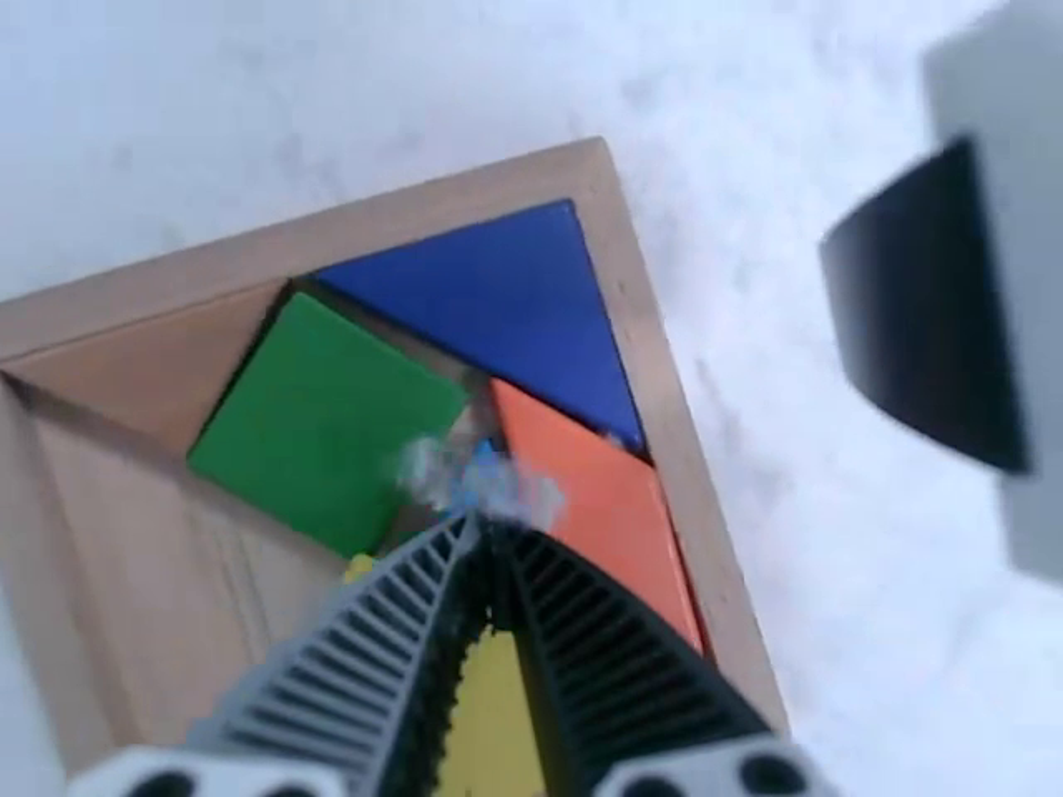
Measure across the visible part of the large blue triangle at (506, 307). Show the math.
Physical span: about 3.1 cm
Edge pixels: (476, 366), (562, 201)
Apparent span = sqrt((562 - 476)^2 + (366 - 201)^2) = 186 px
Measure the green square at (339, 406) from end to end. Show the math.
Physical span: about 3.2 cm
Edge pixels: (275, 515), (379, 341)
Apparent span = sqrt((379 - 275)^2 + (515 - 341)^2) = 203 px
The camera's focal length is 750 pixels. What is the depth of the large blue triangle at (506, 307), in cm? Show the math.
Depth = focal length * physical span / apparent span = 750 * 3.1 / 186 = 12.5 cm
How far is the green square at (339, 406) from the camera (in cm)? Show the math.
Depth = focal length * physical span / apparent span = 750 * 3.2 / 203 = 11.8 cm
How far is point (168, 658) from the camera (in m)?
0.124
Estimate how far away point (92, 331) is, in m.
0.120
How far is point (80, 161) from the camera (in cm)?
12.3
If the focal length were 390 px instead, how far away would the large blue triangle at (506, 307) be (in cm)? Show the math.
Depth = focal length * physical span / apparent span = 390 * 3.1 / 186 = 6.5 cm
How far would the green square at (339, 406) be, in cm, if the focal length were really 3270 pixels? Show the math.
Depth = focal length * physical span / apparent span = 3270 * 3.2 / 203 = 51.5 cm
